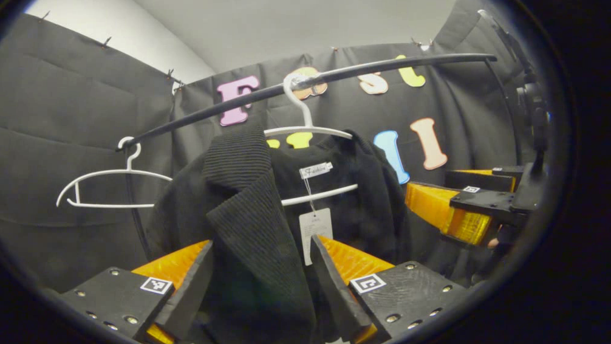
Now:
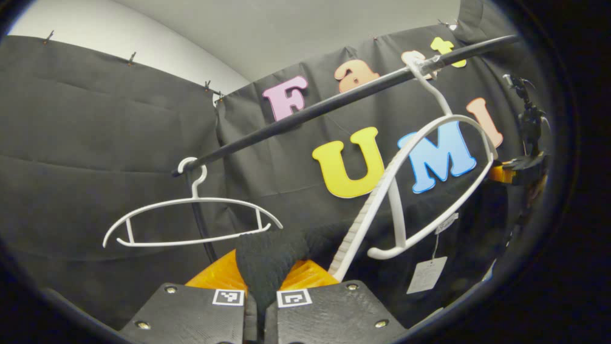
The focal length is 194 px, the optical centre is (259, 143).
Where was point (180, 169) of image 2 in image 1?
[120, 145]
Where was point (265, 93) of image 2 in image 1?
[219, 87]
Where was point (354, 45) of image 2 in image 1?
[313, 53]
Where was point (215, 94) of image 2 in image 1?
[175, 82]
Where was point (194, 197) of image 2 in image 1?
[128, 169]
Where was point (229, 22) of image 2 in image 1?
[208, 15]
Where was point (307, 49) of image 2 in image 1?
[277, 50]
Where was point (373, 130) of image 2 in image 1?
[308, 135]
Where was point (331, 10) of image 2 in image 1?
[310, 17]
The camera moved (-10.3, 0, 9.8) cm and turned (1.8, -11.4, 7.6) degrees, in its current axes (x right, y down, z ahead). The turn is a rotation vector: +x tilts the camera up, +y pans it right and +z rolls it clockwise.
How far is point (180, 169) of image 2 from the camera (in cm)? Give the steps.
In image 1: (120, 145)
Lens distortion: too large to triangulate
Estimated depth ≈ 37.7 cm
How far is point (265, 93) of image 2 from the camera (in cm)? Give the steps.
In image 1: (219, 87)
Lens distortion: too large to triangulate
Estimated depth ≈ 117.9 cm
